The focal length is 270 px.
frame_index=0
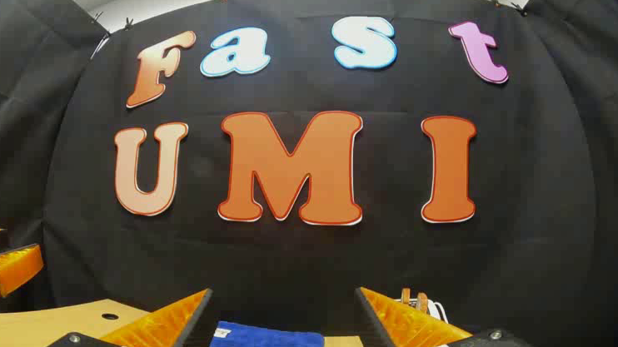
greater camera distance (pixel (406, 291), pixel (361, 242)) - Pixel (361, 242).
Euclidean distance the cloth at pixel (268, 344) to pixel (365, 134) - 58.6 cm.
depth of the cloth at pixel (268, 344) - 46.4 cm.
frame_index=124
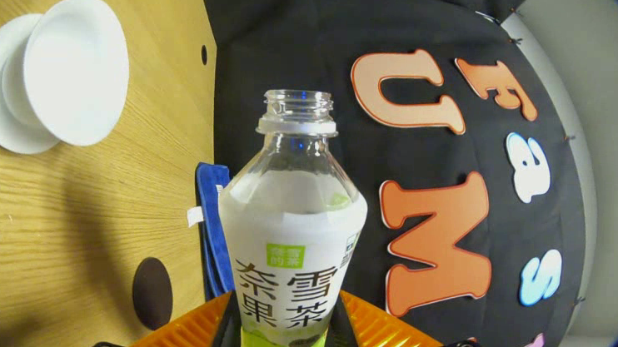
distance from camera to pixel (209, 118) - 57.3 cm.
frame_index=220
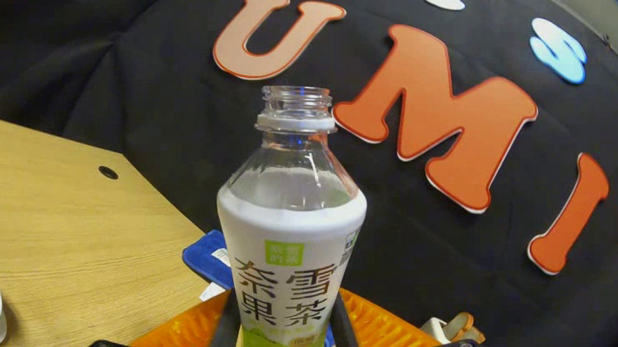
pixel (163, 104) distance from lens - 55.1 cm.
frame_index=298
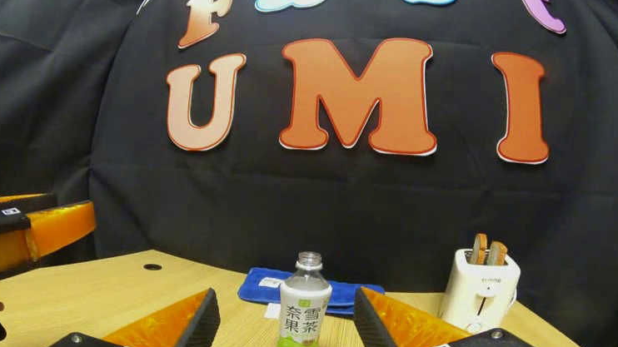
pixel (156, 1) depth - 88.0 cm.
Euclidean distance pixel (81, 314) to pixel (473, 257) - 71.8 cm.
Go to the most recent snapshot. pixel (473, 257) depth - 40.6 cm.
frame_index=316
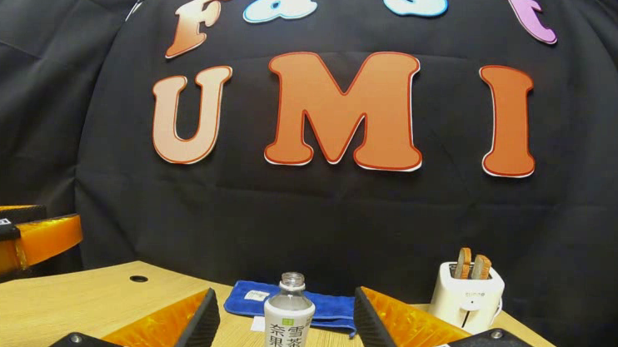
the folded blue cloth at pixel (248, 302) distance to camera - 48.0 cm.
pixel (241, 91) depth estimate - 62.7 cm.
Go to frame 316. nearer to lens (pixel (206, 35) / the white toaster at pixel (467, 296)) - The white toaster at pixel (467, 296).
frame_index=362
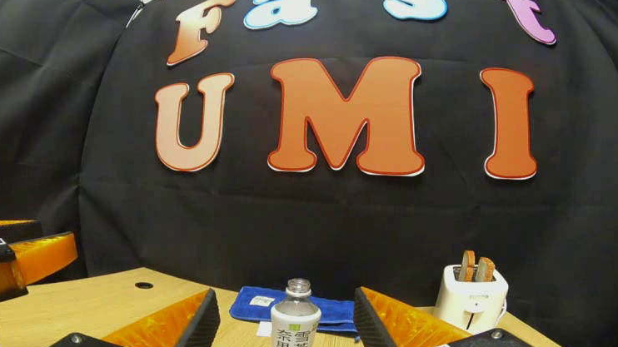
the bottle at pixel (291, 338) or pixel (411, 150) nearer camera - The bottle at pixel (291, 338).
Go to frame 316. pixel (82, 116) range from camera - 74.3 cm.
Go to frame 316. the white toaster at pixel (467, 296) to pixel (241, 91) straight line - 68.5 cm.
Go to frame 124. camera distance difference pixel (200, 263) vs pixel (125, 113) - 16.1 cm.
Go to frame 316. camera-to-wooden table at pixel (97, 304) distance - 35.9 cm.
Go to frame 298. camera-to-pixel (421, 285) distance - 51.1 cm.
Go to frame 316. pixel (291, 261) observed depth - 57.5 cm.
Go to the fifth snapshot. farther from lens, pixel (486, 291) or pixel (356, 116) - Pixel (356, 116).
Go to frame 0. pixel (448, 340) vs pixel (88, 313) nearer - Pixel (448, 340).
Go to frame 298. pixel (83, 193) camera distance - 71.4 cm.
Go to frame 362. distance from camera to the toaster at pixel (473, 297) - 31.4 cm.
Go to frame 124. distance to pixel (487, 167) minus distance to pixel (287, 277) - 53.4 cm.
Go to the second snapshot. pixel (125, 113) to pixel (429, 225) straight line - 60.2 cm.
